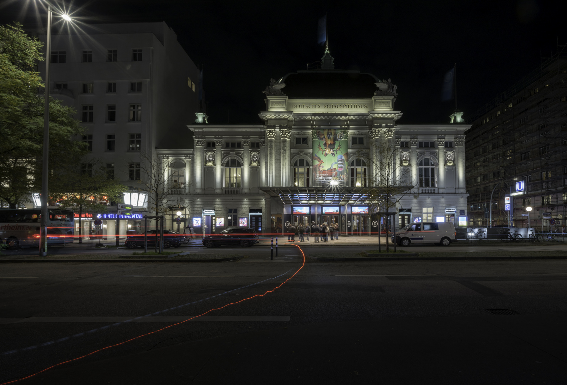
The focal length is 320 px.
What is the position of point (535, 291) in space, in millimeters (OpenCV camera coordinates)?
(6417, 2530, 8219)

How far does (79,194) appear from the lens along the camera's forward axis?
31.0m

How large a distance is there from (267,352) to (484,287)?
7.28m

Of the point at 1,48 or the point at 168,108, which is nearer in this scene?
the point at 1,48

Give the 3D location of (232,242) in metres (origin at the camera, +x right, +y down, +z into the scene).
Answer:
(-4.24, 4.18, 26.75)

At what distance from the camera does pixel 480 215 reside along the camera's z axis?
235 feet

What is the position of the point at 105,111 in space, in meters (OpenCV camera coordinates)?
(-25.18, -11.50, 45.53)

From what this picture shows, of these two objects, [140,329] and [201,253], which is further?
[201,253]

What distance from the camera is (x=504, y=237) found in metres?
27.3

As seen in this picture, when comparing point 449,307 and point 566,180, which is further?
point 566,180

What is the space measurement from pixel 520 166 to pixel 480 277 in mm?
62384

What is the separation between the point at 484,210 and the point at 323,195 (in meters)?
48.2

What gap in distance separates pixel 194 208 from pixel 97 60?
83.6ft

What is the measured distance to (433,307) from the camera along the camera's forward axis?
22.4 feet

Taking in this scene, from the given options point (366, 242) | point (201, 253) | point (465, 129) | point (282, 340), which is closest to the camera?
point (282, 340)

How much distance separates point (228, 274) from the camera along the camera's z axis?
11.9 metres

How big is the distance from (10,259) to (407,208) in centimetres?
4107

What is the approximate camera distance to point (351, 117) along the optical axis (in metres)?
43.8

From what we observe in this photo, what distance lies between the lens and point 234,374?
3.53 meters

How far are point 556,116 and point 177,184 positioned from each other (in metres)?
59.2

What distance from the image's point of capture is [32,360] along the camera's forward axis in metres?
4.31

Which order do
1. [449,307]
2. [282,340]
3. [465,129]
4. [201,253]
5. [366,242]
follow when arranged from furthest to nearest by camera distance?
[465,129], [366,242], [201,253], [449,307], [282,340]

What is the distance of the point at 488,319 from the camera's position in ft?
17.8
